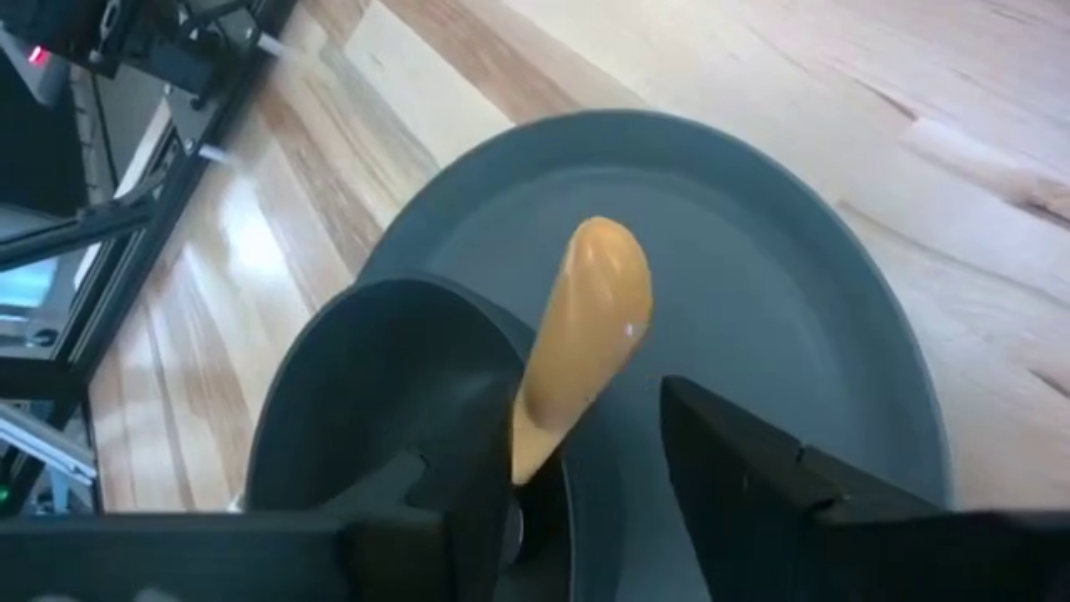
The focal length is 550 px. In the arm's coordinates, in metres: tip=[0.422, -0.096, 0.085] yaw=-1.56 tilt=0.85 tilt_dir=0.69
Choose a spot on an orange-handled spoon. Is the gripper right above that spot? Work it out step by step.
Orange-handled spoon: pixel (585, 316)
Where the gripper would land: (587, 396)
Gap right in the image ≈ 0.019 m
Gap up in the image ≈ 0.008 m
Image right, in the arm's axes = (cos(yaw), sin(yaw)) = (cos(-1.56), sin(-1.56)) = (0.011, -1.000)
Image up, in the arm's axes = (-sin(yaw), cos(yaw)) = (1.000, 0.011)
Move = gap right × image right + gap up × image up = 0.019 × (0.011, -1.000) + 0.008 × (1.000, 0.011) = (0.008, -0.019) m
Goal = tip + move = (0.422, -0.096) + (0.008, -0.019) = (0.430, -0.115) m
Length of the move = √(0.008² + (-0.019)²) = 0.021 m
Lined up (within 0.02 m)? 0.021 ≥ 0.02, so no
